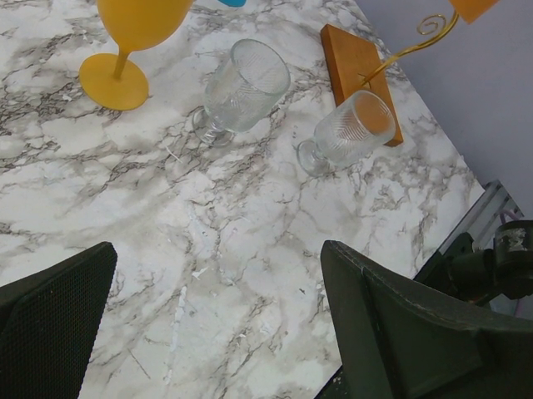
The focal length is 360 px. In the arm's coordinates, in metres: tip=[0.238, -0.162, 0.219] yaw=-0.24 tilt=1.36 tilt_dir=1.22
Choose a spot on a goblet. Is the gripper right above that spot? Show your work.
Goblet: at (141, 21)
Spot straight below the gripper: (120, 319)
Error right in the picture ≈ -0.037 m (as if seen from straight overhead; perspective puts the point's pixel right of the landing spot)
Error up in the picture ≈ 0.208 m
Picture right, in the arm's axes = (cos(yaw), sin(yaw)) = (cos(-0.24), sin(-0.24)) = (0.971, -0.238)
Picture up, in the arm's axes = (-sin(yaw), cos(yaw)) = (0.238, 0.971)
Move = error right * picture right + error up * picture up = -0.037 * (0.971, -0.238) + 0.208 * (0.238, 0.971) = (0.014, 0.211) m
Goal = tip + move = (0.238, -0.162) + (0.014, 0.211) = (0.252, 0.049) m
Length of the move = sqrt(0.014^2 + 0.211^2) = 0.211 m
Lined up (within 0.02 m)? 0.211 >= 0.02, so no
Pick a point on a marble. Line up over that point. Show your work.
Marble: at (27, 174)
Spot straight below the gripper: (120, 319)
Error right in the picture ≈ -0.099 m
Error up in the picture ≈ 0.118 m
Picture right, in the arm's axes = (cos(yaw), sin(yaw)) = (cos(-0.24), sin(-0.24)) = (0.971, -0.238)
Picture up, in the arm's axes = (-sin(yaw), cos(yaw)) = (0.238, 0.971)
Move = error right * picture right + error up * picture up = -0.099 * (0.971, -0.238) + 0.118 * (0.238, 0.971) = (-0.068, 0.138) m
Goal = tip + move = (0.238, -0.162) + (-0.068, 0.138) = (0.170, -0.024) m
Length of the move = sqrt((-0.068)^2 + 0.138^2) = 0.154 m
Lined up to begin with (within 0.02 m)? 0.154 >= 0.02, so no
